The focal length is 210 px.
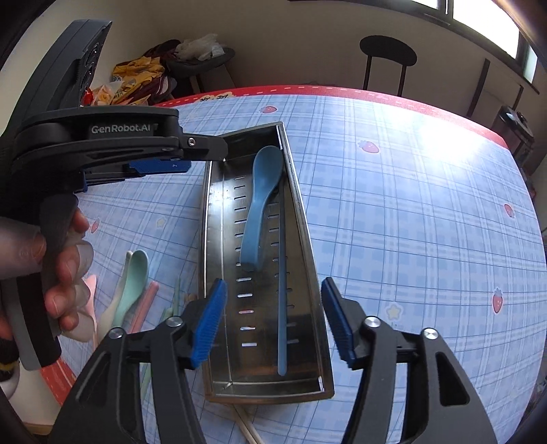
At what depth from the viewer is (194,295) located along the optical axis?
0.650 feet

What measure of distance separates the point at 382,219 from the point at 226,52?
989 millimetres

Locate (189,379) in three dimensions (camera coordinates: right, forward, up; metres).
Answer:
(-0.083, 0.159, -0.153)

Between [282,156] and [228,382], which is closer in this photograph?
[228,382]

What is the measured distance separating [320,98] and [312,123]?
0.08 metres

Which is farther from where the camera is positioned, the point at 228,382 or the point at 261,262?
the point at 261,262

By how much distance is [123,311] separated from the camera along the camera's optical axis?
0.18 metres

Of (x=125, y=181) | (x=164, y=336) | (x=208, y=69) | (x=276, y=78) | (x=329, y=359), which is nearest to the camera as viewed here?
(x=164, y=336)

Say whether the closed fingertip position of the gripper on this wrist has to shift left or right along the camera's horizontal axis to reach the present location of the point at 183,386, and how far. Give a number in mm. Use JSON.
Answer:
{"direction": "left", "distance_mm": 29}

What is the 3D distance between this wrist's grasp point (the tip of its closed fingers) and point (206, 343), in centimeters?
6.1

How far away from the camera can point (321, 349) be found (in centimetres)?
12.6

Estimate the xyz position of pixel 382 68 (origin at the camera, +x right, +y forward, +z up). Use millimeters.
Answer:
(538, 705, 782)

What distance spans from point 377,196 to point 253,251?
0.496ft

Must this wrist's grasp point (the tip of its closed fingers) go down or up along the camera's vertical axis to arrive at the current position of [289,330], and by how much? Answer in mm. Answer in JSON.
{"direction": "down", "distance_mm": 55}

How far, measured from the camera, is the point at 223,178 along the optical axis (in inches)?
10.11

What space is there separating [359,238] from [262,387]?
16.8 centimetres

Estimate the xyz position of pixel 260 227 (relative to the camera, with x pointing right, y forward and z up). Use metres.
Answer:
(-0.012, 0.205, 0.000)

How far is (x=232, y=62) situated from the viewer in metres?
0.86

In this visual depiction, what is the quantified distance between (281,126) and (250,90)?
0.742 feet

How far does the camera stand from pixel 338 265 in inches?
7.54

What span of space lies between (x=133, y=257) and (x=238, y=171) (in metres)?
0.17

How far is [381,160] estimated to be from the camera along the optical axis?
0.785 ft

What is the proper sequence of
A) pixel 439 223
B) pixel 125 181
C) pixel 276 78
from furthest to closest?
pixel 276 78
pixel 125 181
pixel 439 223

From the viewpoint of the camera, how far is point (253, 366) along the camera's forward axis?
0.16 meters

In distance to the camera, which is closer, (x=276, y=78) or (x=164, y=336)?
(x=164, y=336)

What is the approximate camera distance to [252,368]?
6.25 inches

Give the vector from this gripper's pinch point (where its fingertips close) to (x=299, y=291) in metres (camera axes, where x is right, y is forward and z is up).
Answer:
(0.024, 0.057, -0.022)
